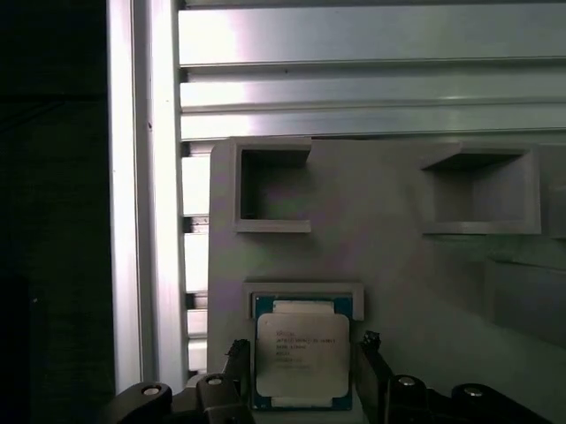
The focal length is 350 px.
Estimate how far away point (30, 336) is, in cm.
99.5
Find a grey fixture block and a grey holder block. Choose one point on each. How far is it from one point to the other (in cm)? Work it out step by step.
Grey fixture block: at (525, 295), depth ≈ 15.3 cm
Grey holder block: at (486, 187), depth ≈ 16.7 cm
Offset across the image ≈ 5.0 cm
Depth offset = 16.7 - 15.3 = 1.4 cm
Straight-line distance = √(offset across the image² + depth offset²) = √(5.0² + 1.4²) = 5.2 cm
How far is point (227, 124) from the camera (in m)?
0.19
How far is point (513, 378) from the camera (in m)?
0.18
